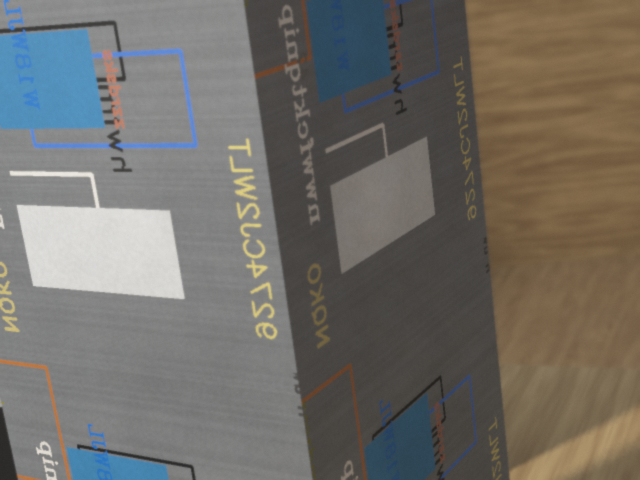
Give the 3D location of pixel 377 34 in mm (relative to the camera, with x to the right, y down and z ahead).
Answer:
(10, -36, 208)

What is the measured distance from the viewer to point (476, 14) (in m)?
2.917

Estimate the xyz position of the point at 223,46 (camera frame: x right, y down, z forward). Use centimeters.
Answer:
(-1.4, -2.9, 17.9)

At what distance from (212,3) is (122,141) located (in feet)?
0.101

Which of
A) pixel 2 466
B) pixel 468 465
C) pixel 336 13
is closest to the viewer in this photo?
pixel 336 13

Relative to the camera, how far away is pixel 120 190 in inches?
7.86

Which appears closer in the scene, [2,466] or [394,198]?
[394,198]

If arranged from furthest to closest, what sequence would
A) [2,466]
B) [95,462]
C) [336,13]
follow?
[2,466] > [95,462] > [336,13]

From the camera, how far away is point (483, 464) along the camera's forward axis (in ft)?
0.832

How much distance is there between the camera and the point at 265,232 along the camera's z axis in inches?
7.32

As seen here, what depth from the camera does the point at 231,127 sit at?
0.601 ft

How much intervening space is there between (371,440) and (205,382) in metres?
0.032

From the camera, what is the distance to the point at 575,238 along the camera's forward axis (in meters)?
3.056

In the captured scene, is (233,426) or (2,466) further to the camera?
(2,466)

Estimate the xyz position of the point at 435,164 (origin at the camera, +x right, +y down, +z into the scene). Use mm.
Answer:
(22, -14, 229)

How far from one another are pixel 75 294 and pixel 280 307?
0.146 ft

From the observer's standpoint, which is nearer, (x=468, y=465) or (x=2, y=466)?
(x=468, y=465)

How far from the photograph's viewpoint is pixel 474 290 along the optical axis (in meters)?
0.246

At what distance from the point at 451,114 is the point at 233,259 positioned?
64mm

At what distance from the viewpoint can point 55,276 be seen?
214 millimetres

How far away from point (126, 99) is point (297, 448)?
6.3 cm

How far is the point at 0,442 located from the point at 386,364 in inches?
5.68

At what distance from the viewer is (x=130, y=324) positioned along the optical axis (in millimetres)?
208
